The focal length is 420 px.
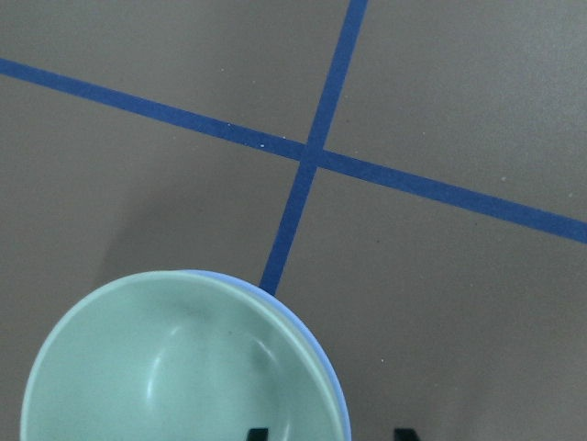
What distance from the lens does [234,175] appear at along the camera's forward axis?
0.236m

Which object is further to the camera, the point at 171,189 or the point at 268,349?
the point at 171,189

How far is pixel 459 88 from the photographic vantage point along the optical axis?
0.221 m

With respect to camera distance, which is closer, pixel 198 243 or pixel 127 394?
pixel 127 394

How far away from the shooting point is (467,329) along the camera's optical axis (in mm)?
209

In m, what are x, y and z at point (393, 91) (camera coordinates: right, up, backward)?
(0.054, 0.068, -0.226)

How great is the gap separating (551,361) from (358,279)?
0.324 ft

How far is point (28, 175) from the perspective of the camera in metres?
0.257

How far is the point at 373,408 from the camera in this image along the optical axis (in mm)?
213

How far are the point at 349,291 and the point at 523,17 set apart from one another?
168 millimetres

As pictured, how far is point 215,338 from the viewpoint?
216 millimetres

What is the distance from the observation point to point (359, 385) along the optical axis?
0.215 meters

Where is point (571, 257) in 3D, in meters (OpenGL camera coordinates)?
(0.135, -0.019, -0.204)

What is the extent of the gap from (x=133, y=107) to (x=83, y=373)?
147mm

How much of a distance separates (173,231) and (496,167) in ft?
0.575

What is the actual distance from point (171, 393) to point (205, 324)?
4.0 cm

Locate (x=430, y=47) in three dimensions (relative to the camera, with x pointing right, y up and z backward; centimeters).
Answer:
(7.3, 9.1, -22.5)

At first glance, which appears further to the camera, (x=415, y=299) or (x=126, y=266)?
(x=126, y=266)

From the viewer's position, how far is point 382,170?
0.733ft

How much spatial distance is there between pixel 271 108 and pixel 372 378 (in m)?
0.153

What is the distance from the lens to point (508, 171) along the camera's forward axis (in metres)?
0.213
